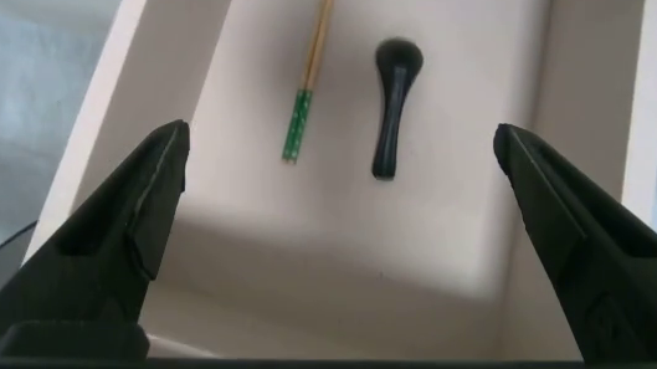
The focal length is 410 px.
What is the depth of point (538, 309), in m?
0.33
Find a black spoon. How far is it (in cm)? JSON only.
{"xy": [398, 56], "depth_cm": 40.3}
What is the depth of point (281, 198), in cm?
41.0
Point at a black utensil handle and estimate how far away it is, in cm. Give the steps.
Position in the image: (384, 165)
Edges: (382, 177), (398, 67)
Size in the image = √((398 − 382)² + (177 − 67)²) = 111 px
Real size ≈ 11.0 cm
Depth = focal length × real size / size in the image = 410 × 11.0 / 111 = 40.6 cm
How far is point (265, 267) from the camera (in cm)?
39.5
